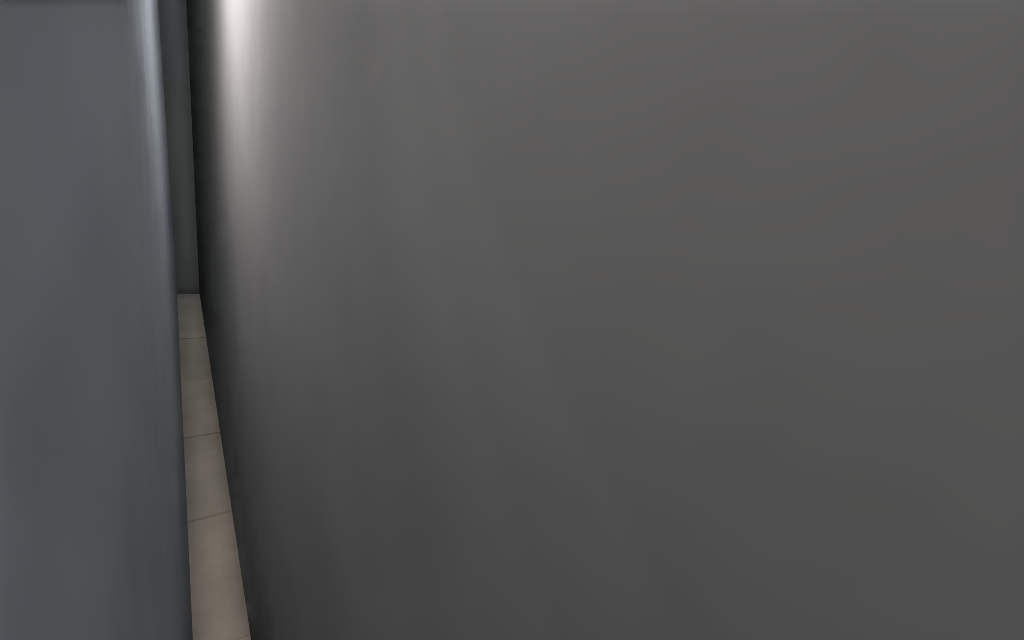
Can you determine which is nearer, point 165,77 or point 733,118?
point 733,118

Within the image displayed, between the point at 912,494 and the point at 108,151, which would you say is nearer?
the point at 912,494

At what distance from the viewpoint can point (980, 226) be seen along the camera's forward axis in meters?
0.046

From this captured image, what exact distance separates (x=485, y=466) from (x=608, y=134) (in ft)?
0.304

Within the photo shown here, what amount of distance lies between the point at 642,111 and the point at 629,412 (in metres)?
0.056

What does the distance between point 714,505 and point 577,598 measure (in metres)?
0.046

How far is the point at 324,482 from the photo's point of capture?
27.8 cm

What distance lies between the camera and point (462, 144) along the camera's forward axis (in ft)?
0.414

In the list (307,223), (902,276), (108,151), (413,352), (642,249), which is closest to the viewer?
(902,276)

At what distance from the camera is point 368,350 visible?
0.199 m

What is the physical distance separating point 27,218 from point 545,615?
0.119 meters

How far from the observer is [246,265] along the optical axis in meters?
0.543

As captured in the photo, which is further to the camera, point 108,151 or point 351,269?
point 351,269

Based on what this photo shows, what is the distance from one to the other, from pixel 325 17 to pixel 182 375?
1.534 meters

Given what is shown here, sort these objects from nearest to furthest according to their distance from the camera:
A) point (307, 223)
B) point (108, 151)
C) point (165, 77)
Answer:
point (108, 151)
point (307, 223)
point (165, 77)

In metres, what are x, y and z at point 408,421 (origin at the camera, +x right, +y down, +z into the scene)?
(-0.040, 0.039, 0.167)

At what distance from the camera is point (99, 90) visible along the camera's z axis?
0.321 ft

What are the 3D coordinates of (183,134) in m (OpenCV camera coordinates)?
(-1.285, -0.726, 1.685)

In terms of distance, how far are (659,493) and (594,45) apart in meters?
0.087

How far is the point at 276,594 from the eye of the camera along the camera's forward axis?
0.476m

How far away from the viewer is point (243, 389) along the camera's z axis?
0.645 metres

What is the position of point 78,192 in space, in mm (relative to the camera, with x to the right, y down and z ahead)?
(-70, -21, 70)

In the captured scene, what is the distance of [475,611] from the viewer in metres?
0.134
